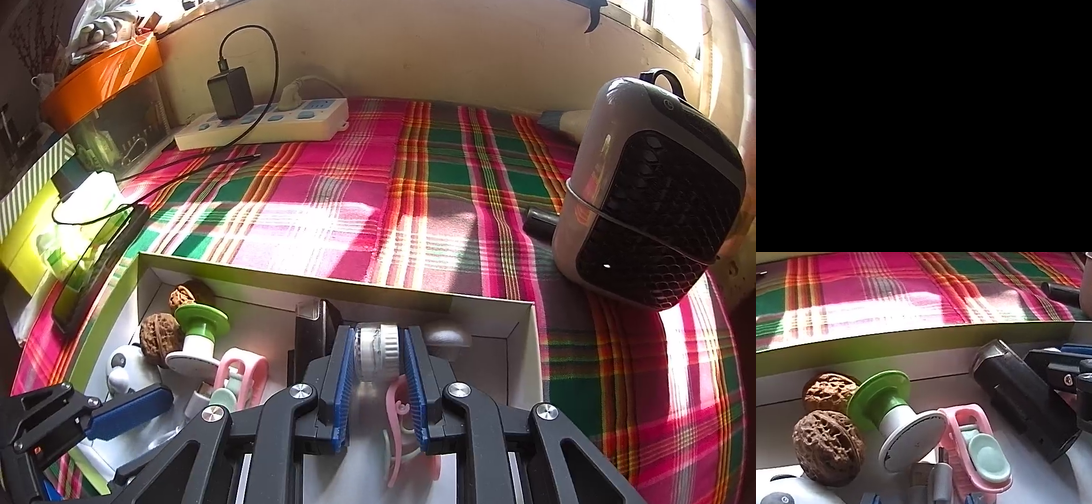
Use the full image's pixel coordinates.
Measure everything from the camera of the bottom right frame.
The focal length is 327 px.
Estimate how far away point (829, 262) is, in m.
0.278
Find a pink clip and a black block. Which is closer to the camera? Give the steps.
Pink clip: pixel (977, 453), depth ~ 12.9 cm
Black block: pixel (1022, 398), depth ~ 15.1 cm
Depths: 12.9 < 15.1
Closer: pink clip
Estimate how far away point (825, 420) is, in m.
0.125
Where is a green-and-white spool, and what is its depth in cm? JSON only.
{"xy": [893, 413], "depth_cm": 13.2}
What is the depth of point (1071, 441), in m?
0.143
